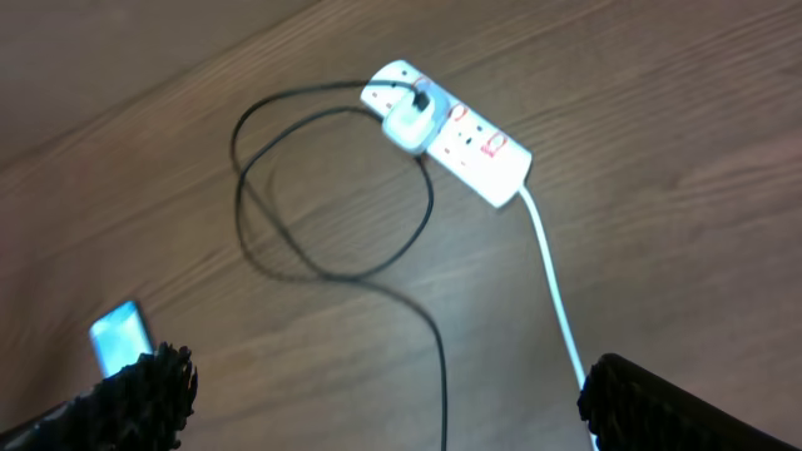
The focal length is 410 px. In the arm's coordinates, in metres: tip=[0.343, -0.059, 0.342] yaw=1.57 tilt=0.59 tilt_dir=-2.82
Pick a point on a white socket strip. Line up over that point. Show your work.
White socket strip: pixel (471, 148)
Going straight down, the gripper lands at: (466, 296)
Offset right in the picture ~ 0.009 m
Offset up in the picture ~ 0.156 m
Picture right, in the arm's axes = (cos(yaw), sin(yaw)) = (cos(1.57), sin(1.57)) = (0.001, 1.000)
Picture up, in the arm's axes = (-sin(yaw), cos(yaw)) = (-1.000, 0.001)
Move = offset right * picture right + offset up * picture up = 0.009 * (0.001, 1.000) + 0.156 * (-1.000, 0.001) = (-0.156, 0.009) m
Goal = tip + move = (0.343, -0.059) + (-0.156, 0.009) = (0.187, -0.050) m
Length of the move = sqrt((-0.156)**2 + 0.009**2) = 0.156 m
Lined up before moving (within 0.02 m)? 0.156 >= 0.02, so no
